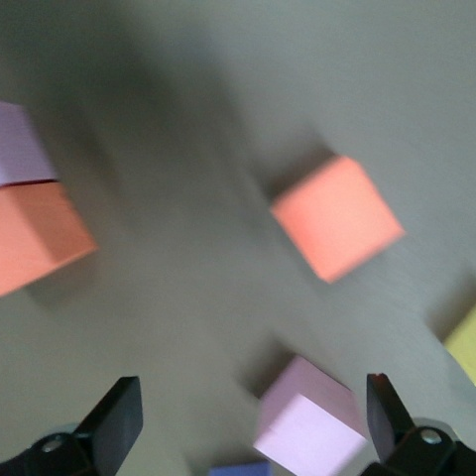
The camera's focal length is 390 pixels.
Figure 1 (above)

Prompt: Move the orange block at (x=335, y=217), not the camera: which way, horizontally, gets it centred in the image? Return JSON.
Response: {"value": "left"}

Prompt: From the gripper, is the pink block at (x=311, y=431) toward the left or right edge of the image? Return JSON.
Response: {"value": "right"}

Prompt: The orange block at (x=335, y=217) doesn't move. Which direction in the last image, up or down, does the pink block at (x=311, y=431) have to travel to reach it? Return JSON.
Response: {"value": "up"}

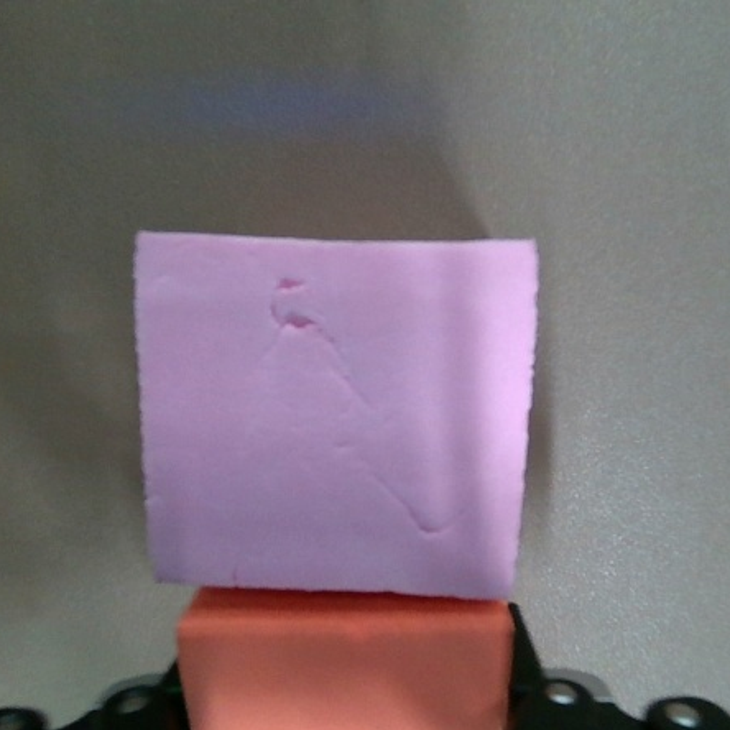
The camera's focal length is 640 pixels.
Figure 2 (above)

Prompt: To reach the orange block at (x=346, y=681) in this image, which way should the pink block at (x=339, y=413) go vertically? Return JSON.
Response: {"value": "down"}

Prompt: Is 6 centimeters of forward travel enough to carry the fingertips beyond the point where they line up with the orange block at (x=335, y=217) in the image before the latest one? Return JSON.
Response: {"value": false}

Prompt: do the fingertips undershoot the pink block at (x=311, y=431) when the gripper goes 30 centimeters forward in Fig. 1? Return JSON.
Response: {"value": false}

